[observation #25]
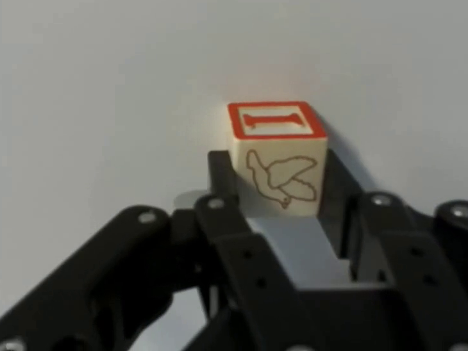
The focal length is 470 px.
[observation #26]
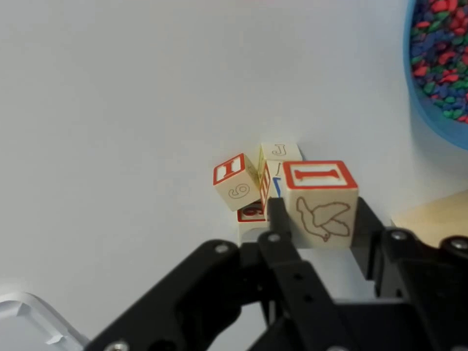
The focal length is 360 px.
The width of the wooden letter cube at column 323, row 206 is 3 centimeters.
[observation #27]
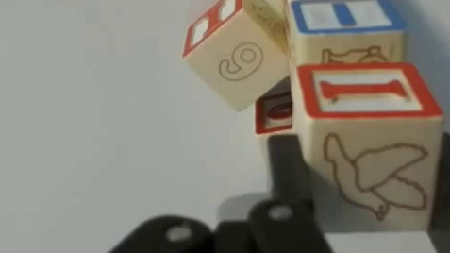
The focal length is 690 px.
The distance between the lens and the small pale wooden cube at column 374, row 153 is 15 centimeters.
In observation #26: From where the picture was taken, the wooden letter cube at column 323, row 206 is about 15 centimeters away.
